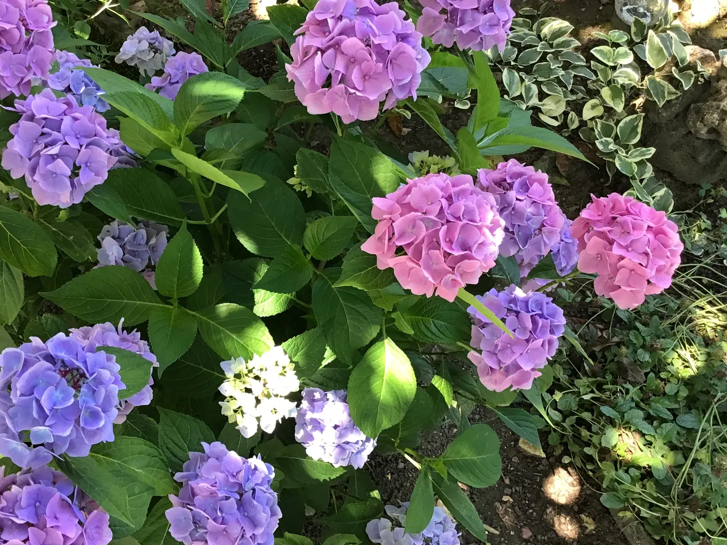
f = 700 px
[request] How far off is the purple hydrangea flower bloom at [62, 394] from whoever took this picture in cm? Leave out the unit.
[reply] 68.3
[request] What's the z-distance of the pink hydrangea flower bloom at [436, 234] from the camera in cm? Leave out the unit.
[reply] 77.6
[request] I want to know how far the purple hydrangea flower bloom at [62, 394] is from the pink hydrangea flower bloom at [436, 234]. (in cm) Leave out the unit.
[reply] 42.5
